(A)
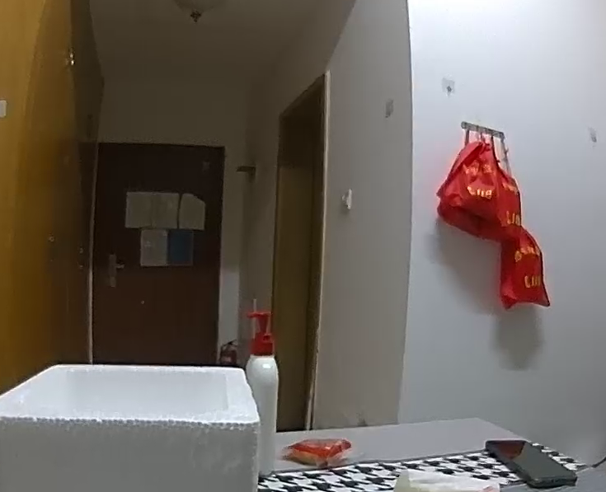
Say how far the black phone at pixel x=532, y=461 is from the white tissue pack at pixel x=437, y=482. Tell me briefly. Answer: About 0.28 meters, straight-line.
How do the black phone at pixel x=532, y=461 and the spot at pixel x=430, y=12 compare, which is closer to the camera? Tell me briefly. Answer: The black phone at pixel x=532, y=461 is nearer the lens.
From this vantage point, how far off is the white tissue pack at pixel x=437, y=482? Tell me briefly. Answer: The white tissue pack at pixel x=437, y=482 sits about 0.43 meters away.
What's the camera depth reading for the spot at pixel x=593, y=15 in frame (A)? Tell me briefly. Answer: Close to 2.11 meters.
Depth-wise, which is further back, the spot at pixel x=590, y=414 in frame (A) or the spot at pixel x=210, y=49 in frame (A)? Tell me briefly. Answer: The farther one is the spot at pixel x=210, y=49 in frame (A).
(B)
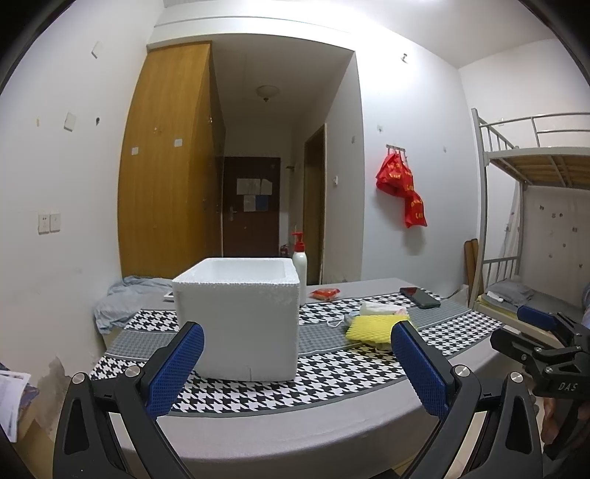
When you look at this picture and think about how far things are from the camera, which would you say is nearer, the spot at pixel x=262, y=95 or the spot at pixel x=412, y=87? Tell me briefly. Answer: Going with the spot at pixel x=412, y=87.
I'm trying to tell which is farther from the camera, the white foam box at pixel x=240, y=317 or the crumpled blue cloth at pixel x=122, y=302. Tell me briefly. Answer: It would be the crumpled blue cloth.
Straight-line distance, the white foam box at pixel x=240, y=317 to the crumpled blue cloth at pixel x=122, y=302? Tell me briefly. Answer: The distance is about 1.25 meters.
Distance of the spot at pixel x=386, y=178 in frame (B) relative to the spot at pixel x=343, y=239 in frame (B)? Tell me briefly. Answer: About 0.69 meters apart.
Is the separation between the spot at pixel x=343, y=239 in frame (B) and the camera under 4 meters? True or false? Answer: True.
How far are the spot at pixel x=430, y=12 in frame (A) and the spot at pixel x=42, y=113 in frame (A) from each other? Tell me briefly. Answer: Around 1.47 meters, point to point.
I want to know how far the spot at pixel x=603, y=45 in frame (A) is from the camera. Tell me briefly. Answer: About 2.12 meters.
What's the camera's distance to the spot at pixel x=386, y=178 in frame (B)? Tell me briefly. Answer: Depth: 1.49 meters.
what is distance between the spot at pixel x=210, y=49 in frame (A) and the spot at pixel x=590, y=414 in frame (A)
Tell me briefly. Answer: I get 3.24 meters.
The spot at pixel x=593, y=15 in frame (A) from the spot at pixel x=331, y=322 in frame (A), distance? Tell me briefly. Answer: That's roughly 2.11 meters.
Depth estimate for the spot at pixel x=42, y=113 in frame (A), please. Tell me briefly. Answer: 1.68 meters, roughly.
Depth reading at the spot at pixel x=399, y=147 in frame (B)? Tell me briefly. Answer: Looks like 1.59 meters.
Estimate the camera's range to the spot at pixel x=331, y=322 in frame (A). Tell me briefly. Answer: Around 2.28 meters.
